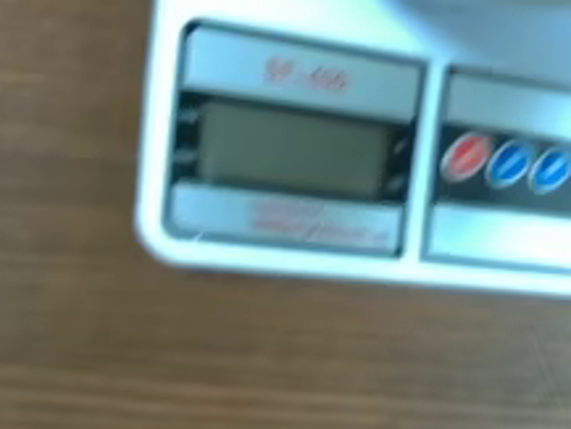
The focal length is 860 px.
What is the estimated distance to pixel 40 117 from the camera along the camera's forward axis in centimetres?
23.6

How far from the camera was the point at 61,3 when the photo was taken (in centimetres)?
23.9

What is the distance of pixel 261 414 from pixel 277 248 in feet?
0.167

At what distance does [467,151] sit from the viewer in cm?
24.5

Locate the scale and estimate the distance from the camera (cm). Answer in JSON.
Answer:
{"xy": [406, 164], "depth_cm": 24.0}

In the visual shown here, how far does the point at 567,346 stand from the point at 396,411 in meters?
0.064

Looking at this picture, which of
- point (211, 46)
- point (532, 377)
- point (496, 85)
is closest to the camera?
point (211, 46)

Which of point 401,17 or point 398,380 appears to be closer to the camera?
point 401,17

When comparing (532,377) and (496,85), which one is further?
(532,377)

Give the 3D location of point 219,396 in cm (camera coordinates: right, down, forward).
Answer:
(-1.8, 5.2, 24.4)

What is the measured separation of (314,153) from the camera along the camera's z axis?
0.234m

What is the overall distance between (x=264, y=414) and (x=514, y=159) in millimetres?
105

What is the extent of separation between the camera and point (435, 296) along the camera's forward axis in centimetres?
26.3

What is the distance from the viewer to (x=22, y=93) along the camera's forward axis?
23.5 centimetres

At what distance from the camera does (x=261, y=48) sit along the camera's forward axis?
228mm

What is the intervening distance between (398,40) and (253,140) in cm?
4.9

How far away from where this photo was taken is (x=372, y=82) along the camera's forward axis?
0.236 meters

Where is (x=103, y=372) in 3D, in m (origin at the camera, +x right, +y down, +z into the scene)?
(-0.049, 0.043, 0.236)
